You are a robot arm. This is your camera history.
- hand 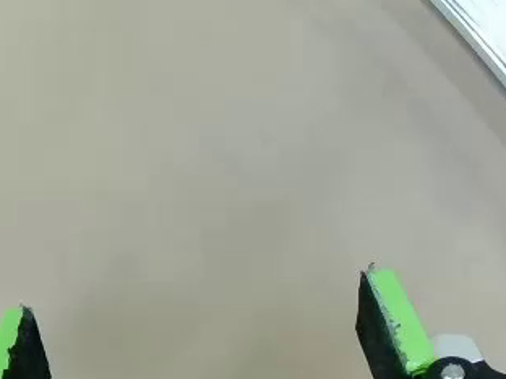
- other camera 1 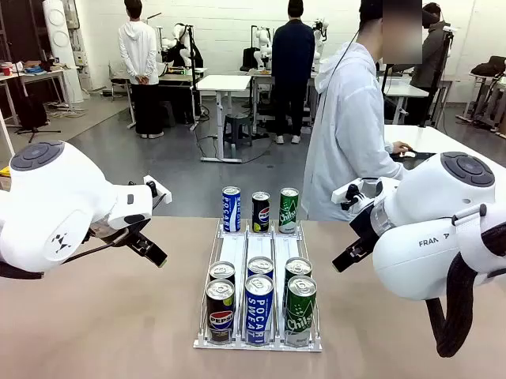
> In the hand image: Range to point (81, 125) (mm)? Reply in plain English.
That's 253 millimetres.
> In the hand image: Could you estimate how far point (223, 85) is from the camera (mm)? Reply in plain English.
I'd say 252 millimetres.
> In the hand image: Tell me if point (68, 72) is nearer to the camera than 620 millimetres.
yes
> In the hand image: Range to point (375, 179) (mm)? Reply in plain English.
About 249 millimetres.
